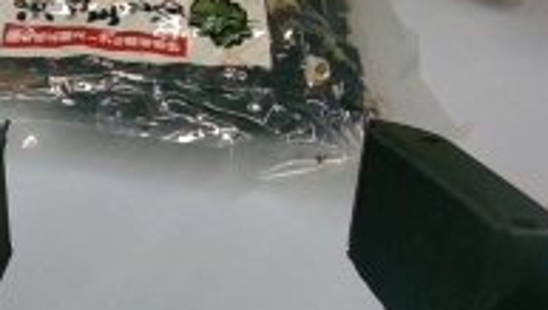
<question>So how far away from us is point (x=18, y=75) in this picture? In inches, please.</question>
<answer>I'd estimate 9.4in.</answer>
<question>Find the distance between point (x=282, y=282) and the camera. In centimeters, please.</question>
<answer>Maybe 22.9cm.</answer>
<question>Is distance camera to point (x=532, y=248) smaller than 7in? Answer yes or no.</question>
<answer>Yes</answer>
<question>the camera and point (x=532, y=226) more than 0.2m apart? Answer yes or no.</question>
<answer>No</answer>
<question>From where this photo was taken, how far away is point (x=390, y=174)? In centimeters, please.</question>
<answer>Estimated at 10.2cm.</answer>
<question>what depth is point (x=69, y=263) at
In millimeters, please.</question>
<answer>Roughly 209mm.</answer>
